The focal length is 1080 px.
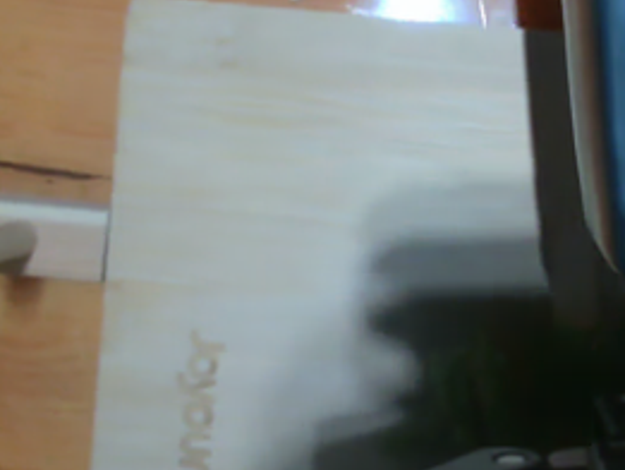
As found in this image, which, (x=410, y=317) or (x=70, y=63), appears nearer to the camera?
(x=410, y=317)

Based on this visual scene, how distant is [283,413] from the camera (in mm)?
284

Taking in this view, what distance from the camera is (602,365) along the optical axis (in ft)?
0.896

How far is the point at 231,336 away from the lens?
0.933 ft

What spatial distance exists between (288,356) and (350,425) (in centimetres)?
2.4

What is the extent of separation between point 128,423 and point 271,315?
4.6 centimetres

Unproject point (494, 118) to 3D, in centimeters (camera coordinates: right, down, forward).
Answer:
(4.6, -3.0, 27.3)

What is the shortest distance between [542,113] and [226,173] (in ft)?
0.271

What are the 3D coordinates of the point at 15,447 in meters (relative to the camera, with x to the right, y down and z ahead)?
(-0.079, 0.057, 0.311)

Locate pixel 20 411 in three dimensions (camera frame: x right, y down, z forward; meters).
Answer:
(-0.078, 0.047, 0.310)

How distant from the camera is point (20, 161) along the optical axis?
0.307 metres

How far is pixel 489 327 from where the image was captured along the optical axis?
0.277 meters

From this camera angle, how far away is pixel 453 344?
0.912 feet

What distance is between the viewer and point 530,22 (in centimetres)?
28.7

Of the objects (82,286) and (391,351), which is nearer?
(391,351)

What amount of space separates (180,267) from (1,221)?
46 millimetres

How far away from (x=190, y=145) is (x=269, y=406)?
7.0cm

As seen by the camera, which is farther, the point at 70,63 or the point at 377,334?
the point at 70,63

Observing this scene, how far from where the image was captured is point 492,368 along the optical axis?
27.7 cm

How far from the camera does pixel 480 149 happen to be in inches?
10.79

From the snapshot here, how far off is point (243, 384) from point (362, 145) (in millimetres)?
69
